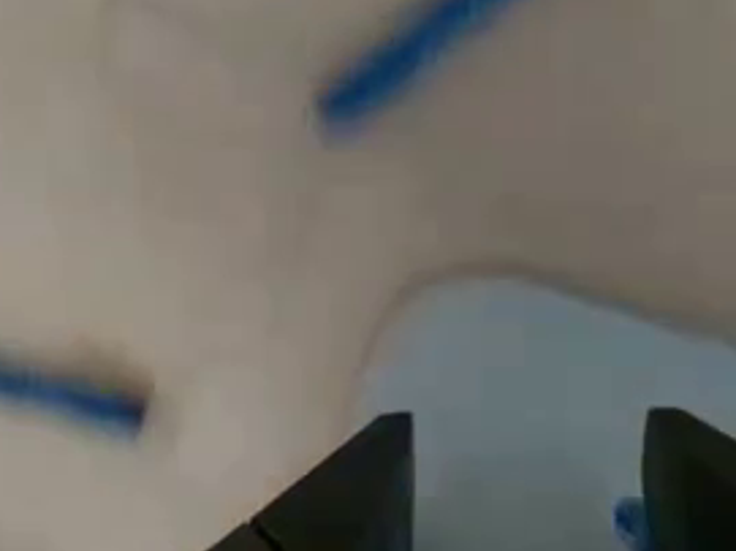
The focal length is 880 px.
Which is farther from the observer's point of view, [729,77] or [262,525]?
[729,77]

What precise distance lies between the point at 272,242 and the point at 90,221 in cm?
3.6

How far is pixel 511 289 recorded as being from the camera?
0.556 ft

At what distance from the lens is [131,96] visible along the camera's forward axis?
6.31 inches

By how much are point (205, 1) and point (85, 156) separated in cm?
4.0

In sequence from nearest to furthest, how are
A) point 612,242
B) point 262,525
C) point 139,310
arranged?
point 262,525
point 612,242
point 139,310

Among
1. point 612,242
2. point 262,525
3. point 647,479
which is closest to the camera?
point 262,525

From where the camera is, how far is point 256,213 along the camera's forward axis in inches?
6.68

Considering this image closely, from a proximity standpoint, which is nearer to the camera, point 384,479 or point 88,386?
point 384,479

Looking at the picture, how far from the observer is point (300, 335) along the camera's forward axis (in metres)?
0.184

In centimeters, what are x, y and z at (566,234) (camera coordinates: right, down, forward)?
(3.7, -0.8, 16.1)

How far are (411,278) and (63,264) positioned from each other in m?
0.071

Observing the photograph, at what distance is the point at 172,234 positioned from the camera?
0.175m

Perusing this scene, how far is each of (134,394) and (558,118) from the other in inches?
4.45

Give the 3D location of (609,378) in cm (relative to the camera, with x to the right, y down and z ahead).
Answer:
(4.6, 2.0, 16.2)

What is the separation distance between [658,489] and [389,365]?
8.5 cm

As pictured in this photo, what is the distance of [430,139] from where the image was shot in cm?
15.5

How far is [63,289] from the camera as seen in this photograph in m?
0.187

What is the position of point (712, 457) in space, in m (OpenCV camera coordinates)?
(0.035, 0.018, 0.086)

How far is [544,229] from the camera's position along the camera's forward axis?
16.1cm

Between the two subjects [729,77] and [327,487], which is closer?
[327,487]

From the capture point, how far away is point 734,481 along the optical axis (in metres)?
0.079

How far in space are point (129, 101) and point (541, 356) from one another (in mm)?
89
